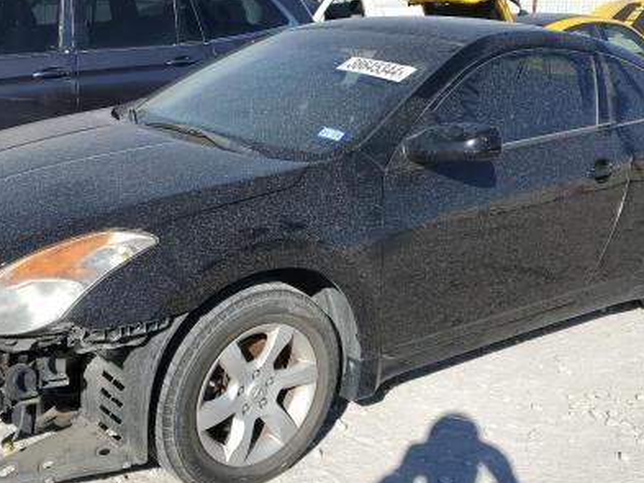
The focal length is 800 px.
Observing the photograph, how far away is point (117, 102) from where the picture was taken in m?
5.75

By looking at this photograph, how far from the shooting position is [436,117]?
3.22 m

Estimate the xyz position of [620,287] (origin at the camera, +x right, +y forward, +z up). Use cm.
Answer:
(152, 412, -23)

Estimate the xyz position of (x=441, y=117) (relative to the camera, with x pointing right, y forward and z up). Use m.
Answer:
(0.48, 3.23, 0.50)

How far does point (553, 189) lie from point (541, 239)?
23cm

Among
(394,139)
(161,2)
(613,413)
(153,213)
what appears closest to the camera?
(153,213)

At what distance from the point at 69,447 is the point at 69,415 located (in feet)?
0.61

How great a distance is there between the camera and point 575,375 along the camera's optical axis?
13.0 ft

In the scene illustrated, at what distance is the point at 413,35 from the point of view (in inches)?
144

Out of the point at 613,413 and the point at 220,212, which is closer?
the point at 220,212

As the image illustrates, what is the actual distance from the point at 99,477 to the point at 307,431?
0.79 meters

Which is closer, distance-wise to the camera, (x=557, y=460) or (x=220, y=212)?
(x=220, y=212)

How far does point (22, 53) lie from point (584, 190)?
151 inches

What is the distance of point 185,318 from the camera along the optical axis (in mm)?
2593

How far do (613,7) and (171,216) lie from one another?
11.1 meters

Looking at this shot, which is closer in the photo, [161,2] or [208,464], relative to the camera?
[208,464]

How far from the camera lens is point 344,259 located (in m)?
2.92

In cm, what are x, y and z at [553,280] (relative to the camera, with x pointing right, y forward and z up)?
(106, 371, -18)

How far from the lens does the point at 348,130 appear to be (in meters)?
3.15

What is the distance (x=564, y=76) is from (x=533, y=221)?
78cm

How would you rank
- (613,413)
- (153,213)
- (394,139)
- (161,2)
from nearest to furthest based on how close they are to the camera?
(153,213), (394,139), (613,413), (161,2)

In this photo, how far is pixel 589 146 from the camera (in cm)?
374

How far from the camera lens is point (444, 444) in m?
3.29
